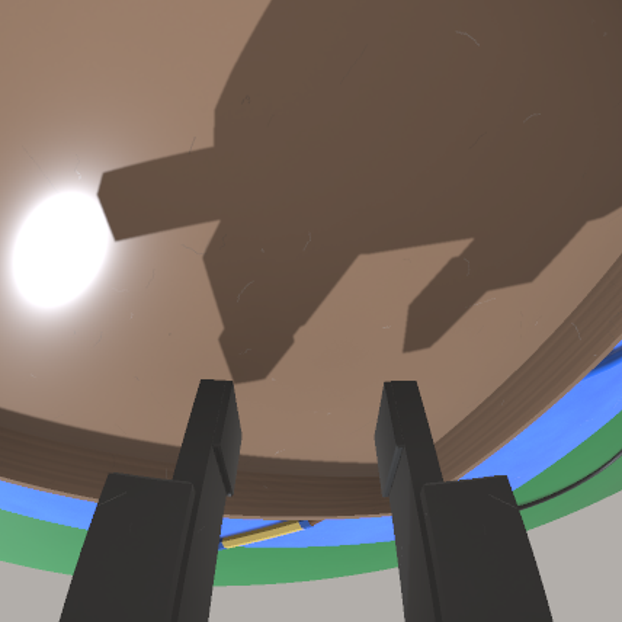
[INFO] the surface at <612, 250> vs the pencil at <265, 534> gripper proximity: the surface at <612, 250>
[INFO] lateral correction for the surface at <403, 350>: right
[INFO] Cam view up-or-down from the gripper's centerline for the tray at <285, 169>: up
[INFO] the tray at <285, 169> range from camera: 0.07 m
